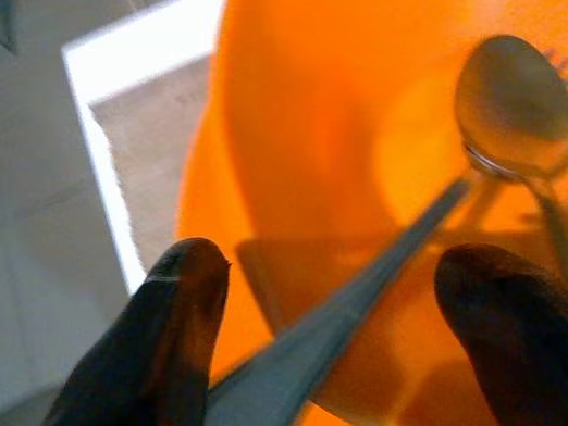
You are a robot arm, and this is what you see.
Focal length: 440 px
### I want to know how far the metal spoon at pixel column 516, row 107 is from the camera.
The distance from the camera to the metal spoon at pixel column 516, row 107 is 0.138 metres.

### What's the camera depth reading for pixel column 127, row 329?
Seen from the camera, pixel column 127, row 329 lies at a depth of 0.067 metres.

### How far is the metal spoon at pixel column 516, row 107 away from pixel column 214, row 286?
A straight line from the metal spoon at pixel column 516, row 107 to pixel column 214, row 286 would be 0.112 metres long.

### Quick one: depth of pixel column 214, row 286?
Relative to the camera, pixel column 214, row 286 sits at a depth of 0.091 metres.

### At what distance from the camera does pixel column 135, row 134 appear?
Pixel column 135, row 134 is at a depth of 0.205 metres.

